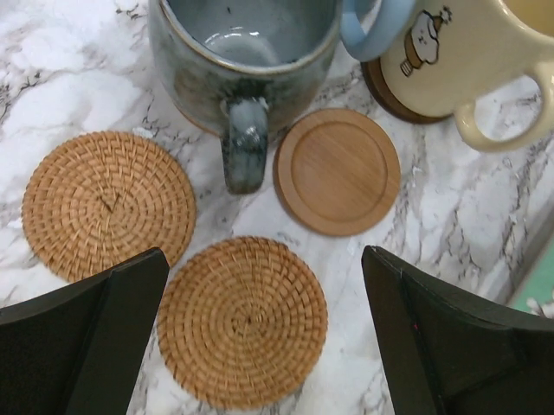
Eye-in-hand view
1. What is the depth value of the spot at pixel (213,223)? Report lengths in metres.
Roughly 0.220 metres.
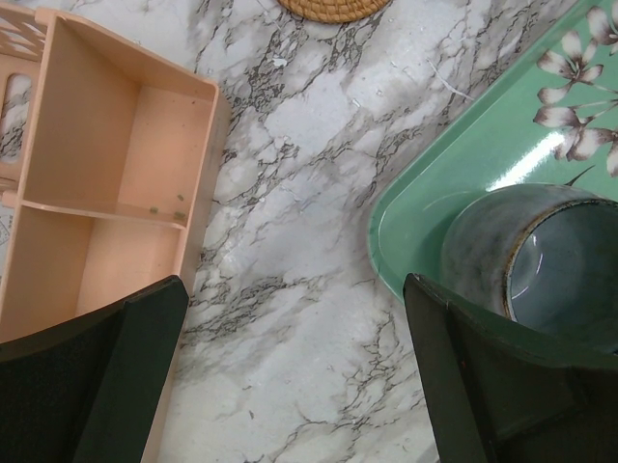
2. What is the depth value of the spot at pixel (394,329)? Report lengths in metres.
Roughly 0.264 metres.
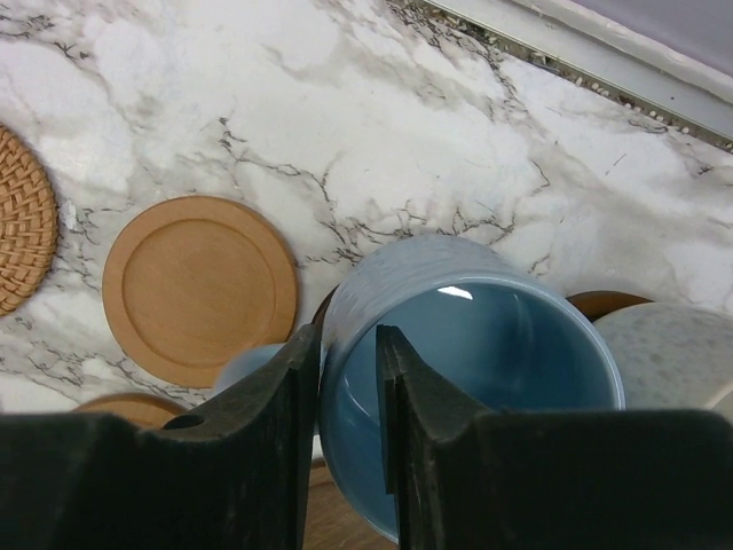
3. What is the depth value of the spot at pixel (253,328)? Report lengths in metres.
Roughly 0.213 metres.
